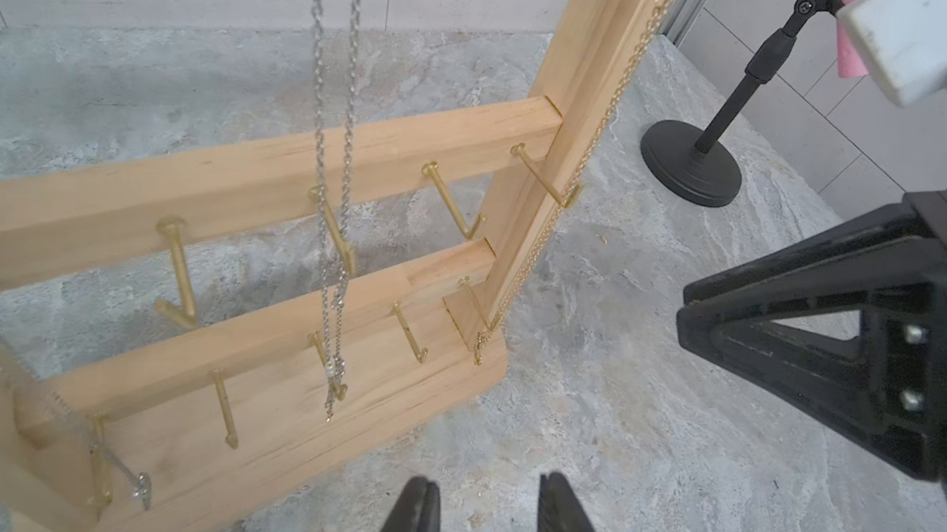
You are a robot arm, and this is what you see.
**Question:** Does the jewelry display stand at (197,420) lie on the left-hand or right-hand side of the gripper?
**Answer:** left

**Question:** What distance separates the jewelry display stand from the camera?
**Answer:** 23.8 cm

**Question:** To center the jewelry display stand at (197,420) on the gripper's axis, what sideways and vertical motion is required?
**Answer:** left by 14.4 cm and down by 10.4 cm

